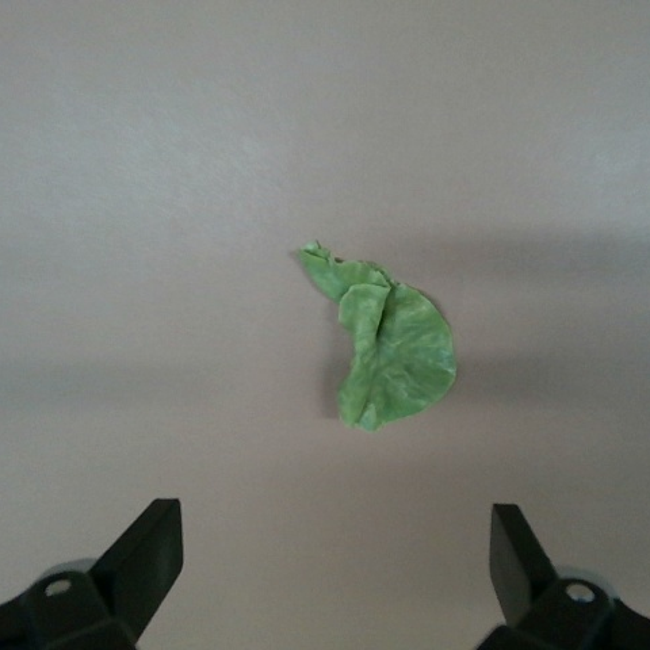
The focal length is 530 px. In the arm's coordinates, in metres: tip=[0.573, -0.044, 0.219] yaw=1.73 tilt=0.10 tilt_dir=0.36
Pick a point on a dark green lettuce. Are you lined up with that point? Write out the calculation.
Dark green lettuce: at (386, 344)
Where the gripper would land: (349, 360)
Offset right in the picture ≈ 0.027 m
Offset up in the picture ≈ 0.010 m
Picture right, in the arm's axes = (cos(yaw), sin(yaw)) = (cos(1.73), sin(1.73)) = (-0.159, 0.987)
Picture up, in the arm's axes = (-sin(yaw), cos(yaw)) = (-0.987, -0.159)
Move = offset right · picture right + offset up · picture up = 0.027 · (-0.159, 0.987) + 0.010 · (-0.987, -0.159) = (-0.014, 0.025) m
Goal = tip + move = (0.573, -0.044) + (-0.014, 0.025) = (0.559, -0.019) m
Length of the move = √((-0.014)² + 0.025²) = 0.029 m
Lined up (within 0.02 m)? 0.029 ≥ 0.02, so no
